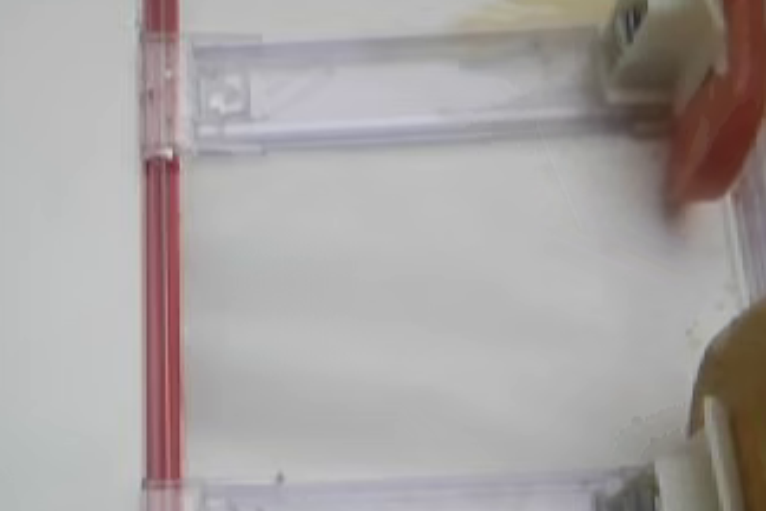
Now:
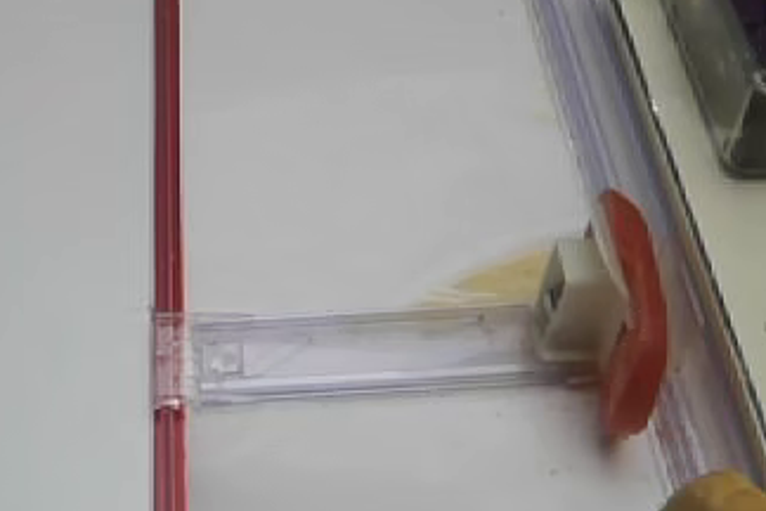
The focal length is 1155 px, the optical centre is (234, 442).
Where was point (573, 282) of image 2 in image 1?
[658, 8]
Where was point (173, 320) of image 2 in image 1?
[165, 43]
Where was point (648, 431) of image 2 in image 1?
[725, 196]
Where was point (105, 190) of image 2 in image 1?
out of view
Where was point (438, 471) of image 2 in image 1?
[473, 242]
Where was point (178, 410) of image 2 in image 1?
[171, 162]
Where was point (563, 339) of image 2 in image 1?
[636, 76]
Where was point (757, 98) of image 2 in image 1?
out of view
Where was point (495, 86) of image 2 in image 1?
out of view
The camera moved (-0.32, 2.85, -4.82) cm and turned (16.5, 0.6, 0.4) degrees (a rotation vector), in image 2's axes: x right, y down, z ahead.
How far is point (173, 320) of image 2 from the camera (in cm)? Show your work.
In image 1: (165, 43)
Lens distortion: small
Without the rotation = (165, 43) rotated by (-16.5, -0.6, -0.4) degrees = (155, 391)
Parallax in y = 391 - 320 = 71 px
Pixels from centre = 391 - 442 = -51 px
Depth = (focal length · move down - pixels from centre · move ahead) / parallax = (1155 · 2.85 - (-51) · (-4.82)) / 71 = (3291.75 - 245.82) / 71 = 3045.93 / 71 = 42.9 cm
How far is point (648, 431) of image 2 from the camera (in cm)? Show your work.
In image 1: (725, 196)
Lens distortion: small
Without the rotation = (725, 196) rotated by (-16.5, -0.6, -0.4) degrees = (701, 529)
Parallax in y = 529 - 431 = 98 px
Pixels from centre = 529 - 442 = 87 px
Depth = (focal length · move down - pixels from centre · move ahead) / parallax = (1155 · 2.85 - 87 · (-4.82)) / 98 = (3291.75 - (-419.34)) / 98 = 3711.09 / 98 = 37.9 cm
